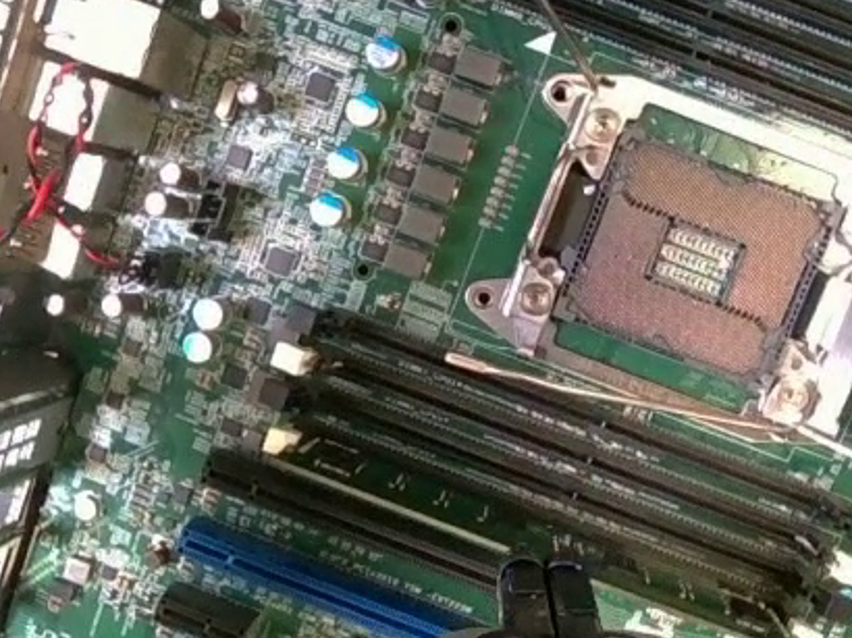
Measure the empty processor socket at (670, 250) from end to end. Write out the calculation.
True size ≈ 5.9 cm
Endpoints: (586, 220), (803, 299)
Size in pixels = √((803 - 586)² + (299 - 220)²) = 231 px
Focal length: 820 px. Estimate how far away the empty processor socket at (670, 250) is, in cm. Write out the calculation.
Depth = focal length × true size / size in pixels = 820 × 5.9 / 231 = 20.9 cm
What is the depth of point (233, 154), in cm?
21.4
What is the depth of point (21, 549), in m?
0.230
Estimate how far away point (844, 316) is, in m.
0.203
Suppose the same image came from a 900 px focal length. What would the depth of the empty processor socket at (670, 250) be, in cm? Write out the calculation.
Depth = focal length × true size / size in pixels = 900 × 5.9 / 231 = 23.0 cm
